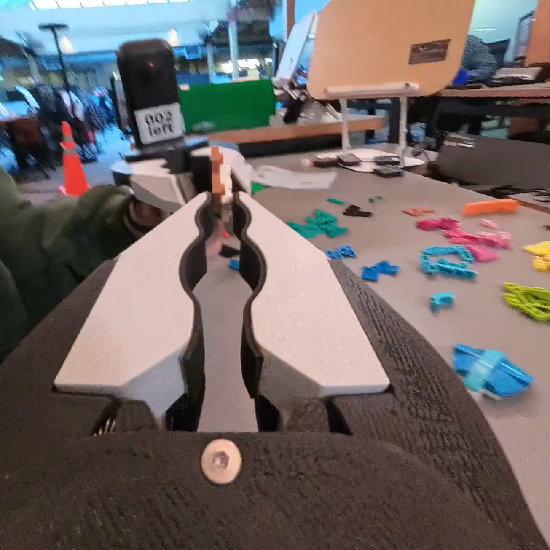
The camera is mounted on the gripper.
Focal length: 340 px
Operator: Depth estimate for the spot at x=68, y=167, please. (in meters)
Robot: ~2.932 meters
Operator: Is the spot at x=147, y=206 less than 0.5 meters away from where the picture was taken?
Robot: yep
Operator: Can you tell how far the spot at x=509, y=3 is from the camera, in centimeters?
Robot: ~385.6 centimeters
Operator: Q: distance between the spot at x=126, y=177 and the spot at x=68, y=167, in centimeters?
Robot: ~347.4 centimeters
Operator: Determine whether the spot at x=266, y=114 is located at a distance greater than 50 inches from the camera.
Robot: nope
